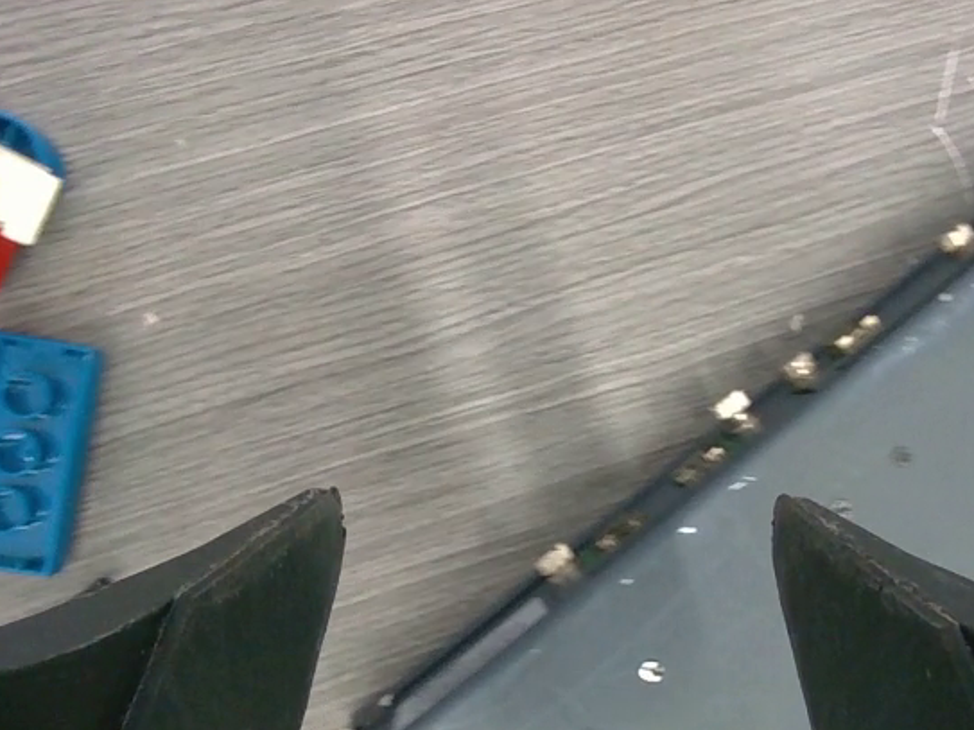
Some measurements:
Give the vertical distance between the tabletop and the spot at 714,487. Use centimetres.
Approximately 4.1 cm.

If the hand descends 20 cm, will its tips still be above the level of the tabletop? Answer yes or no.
No.

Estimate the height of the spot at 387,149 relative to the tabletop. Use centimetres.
Approximately 0.0 cm.

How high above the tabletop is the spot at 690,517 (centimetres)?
Approximately 4.3 cm.

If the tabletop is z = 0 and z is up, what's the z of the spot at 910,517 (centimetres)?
Approximately 4.3 cm.

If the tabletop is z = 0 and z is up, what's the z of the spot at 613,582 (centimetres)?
Approximately 4.2 cm.

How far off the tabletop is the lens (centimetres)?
Approximately 24.1 cm.

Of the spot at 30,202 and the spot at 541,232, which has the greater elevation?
The spot at 30,202.

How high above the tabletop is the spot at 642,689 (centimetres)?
Approximately 4.3 cm.

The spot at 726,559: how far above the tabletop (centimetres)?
Approximately 4.3 cm.

